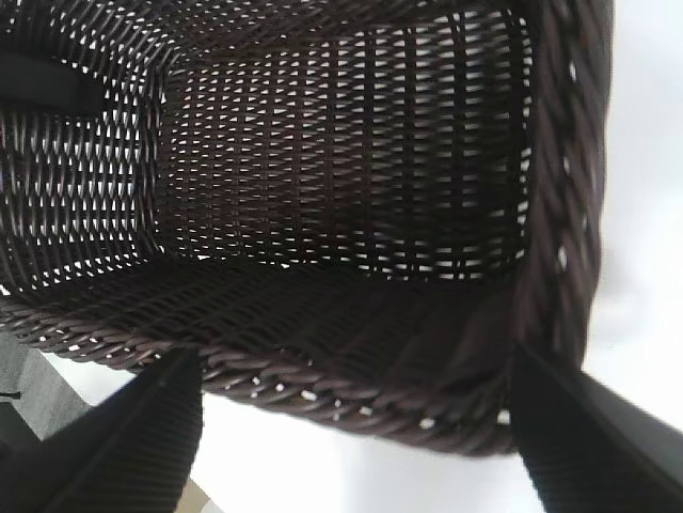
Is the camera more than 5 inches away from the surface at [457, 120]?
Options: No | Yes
Yes
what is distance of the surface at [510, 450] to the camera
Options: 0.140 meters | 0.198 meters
0.140 meters
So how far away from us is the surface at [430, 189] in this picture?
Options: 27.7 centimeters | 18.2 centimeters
27.7 centimeters
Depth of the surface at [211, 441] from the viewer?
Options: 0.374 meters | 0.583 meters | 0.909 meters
0.374 meters
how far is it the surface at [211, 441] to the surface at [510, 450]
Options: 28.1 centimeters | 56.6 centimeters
28.1 centimeters
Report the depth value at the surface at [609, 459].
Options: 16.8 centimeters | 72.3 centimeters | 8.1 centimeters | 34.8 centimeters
8.1 centimeters
